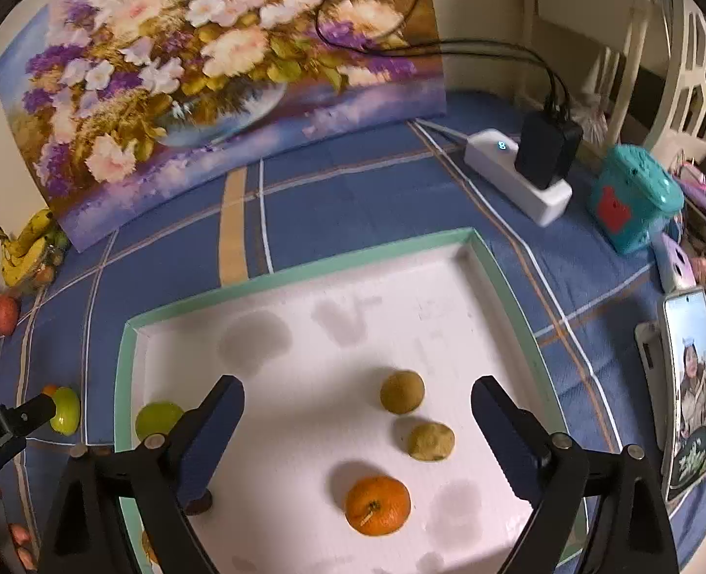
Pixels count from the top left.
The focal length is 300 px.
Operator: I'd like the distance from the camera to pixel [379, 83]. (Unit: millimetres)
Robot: 295 mm
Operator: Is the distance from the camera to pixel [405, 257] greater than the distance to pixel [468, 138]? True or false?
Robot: false
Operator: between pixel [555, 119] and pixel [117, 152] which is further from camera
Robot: pixel [117, 152]
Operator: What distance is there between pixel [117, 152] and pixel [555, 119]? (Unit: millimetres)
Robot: 459 mm
